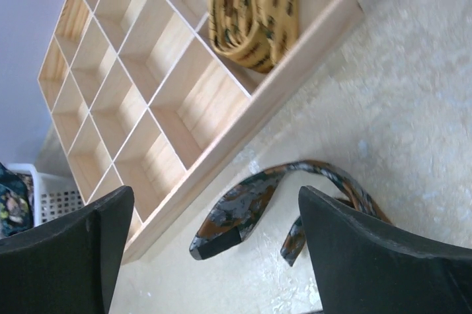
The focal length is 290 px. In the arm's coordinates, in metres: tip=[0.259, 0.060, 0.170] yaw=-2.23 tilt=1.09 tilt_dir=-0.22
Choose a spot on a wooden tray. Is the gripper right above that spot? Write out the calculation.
Wooden tray: at (160, 108)
Spot straight below the gripper: (323, 182)
Offset right in the image ≈ -0.196 m
Offset up in the image ≈ 0.093 m
Image right, in the arm's axes = (cos(yaw), sin(yaw)) = (cos(-2.23), sin(-2.23)) = (-0.612, -0.790)
Image up, in the arm's axes = (-sin(yaw), cos(yaw)) = (0.790, -0.612)
Move = offset right * image right + offset up * image up = -0.196 * (-0.612, -0.790) + 0.093 * (0.790, -0.612) = (0.193, 0.098) m
Goal = tip + move = (0.259, 0.060) + (0.193, 0.098) = (0.452, 0.158) m
Length of the move = sqrt(0.193^2 + 0.098^2) = 0.216 m
Lined up (within 0.02 m)? 0.216 >= 0.02, so no
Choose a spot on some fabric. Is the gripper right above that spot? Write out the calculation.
Fabric: at (261, 21)
Spot straight below the gripper: (323, 182)
Offset right in the image ≈ -0.024 m
Offset up in the image ≈ 0.137 m
Image right, in the arm's axes = (cos(yaw), sin(yaw)) = (cos(-2.23), sin(-2.23)) = (-0.612, -0.790)
Image up, in the arm's axes = (-sin(yaw), cos(yaw)) = (0.790, -0.612)
Move = offset right * image right + offset up * image up = -0.024 * (-0.612, -0.790) + 0.137 * (0.790, -0.612) = (0.123, -0.065) m
Goal = tip + move = (0.259, 0.060) + (0.123, -0.065) = (0.382, -0.005) m
Length of the move = sqrt(0.123^2 + (-0.065)^2) = 0.139 m
Lined up (within 0.02 m)? 0.139 >= 0.02, so no
